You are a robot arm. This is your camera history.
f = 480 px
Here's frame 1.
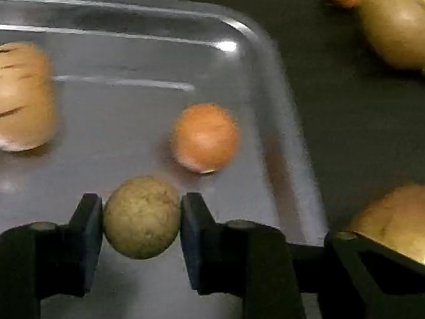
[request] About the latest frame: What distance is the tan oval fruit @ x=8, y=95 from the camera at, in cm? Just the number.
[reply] 18.7
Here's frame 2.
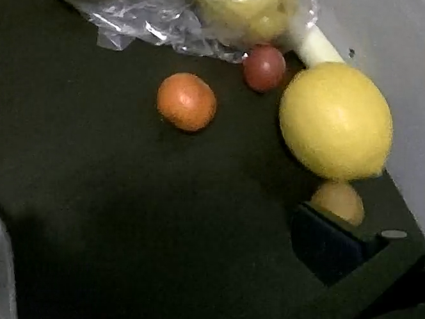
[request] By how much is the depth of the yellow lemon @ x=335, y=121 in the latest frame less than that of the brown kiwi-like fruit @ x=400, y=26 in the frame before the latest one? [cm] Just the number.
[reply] 8.0
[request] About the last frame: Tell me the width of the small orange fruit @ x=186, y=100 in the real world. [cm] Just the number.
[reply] 3.0
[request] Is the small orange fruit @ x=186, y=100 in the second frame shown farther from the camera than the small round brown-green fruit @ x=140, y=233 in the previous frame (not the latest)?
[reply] yes
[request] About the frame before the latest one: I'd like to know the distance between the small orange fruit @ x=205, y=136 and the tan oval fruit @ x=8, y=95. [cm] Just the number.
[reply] 9.1
